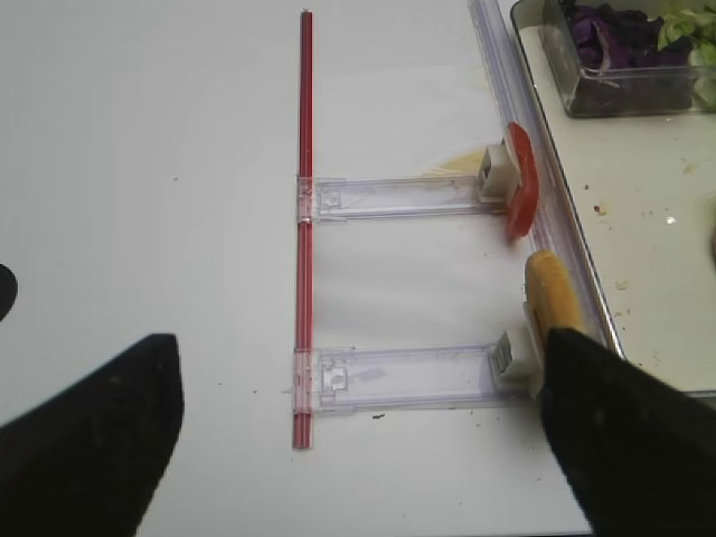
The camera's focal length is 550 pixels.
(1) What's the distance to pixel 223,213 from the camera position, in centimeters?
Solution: 40.2 centimeters
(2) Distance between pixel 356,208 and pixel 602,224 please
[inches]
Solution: 6.9 inches
